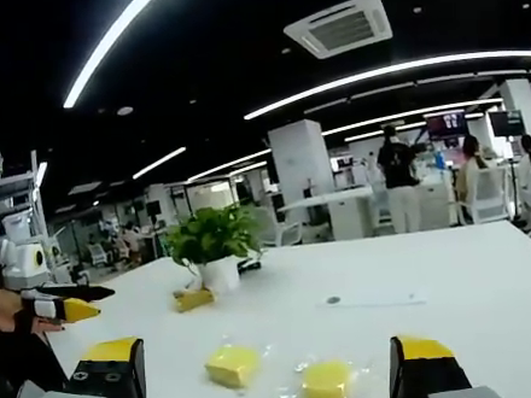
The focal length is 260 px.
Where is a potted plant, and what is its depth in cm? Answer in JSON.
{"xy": [215, 234], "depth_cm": 87.6}
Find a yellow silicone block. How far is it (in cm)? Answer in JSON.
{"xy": [326, 379], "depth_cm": 33.3}
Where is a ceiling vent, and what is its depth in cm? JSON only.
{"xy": [355, 23], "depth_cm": 173.6}
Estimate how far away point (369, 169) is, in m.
5.328
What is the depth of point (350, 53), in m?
2.869
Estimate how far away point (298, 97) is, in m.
3.927
